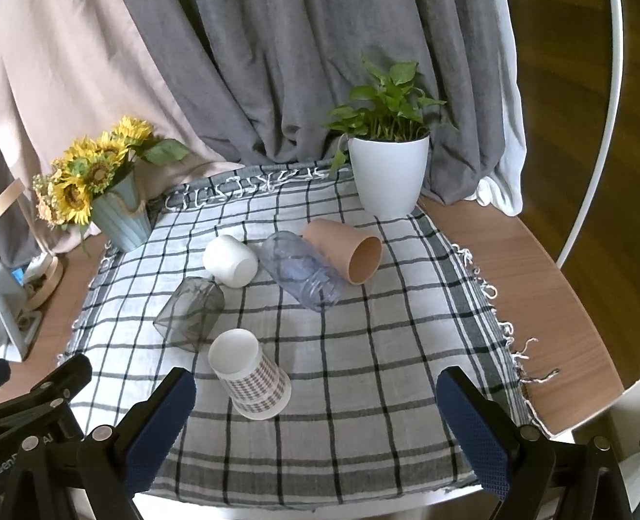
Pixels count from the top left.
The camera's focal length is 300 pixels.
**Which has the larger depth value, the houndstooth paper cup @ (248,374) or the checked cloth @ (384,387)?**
The checked cloth.

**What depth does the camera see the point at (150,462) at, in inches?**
2.5 inches.

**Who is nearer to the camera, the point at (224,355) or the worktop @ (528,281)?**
The point at (224,355).

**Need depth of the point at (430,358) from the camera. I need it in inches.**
12.6 inches.

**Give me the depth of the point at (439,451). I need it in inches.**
9.4 inches.

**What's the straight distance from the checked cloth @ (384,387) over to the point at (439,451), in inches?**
3.8 inches.

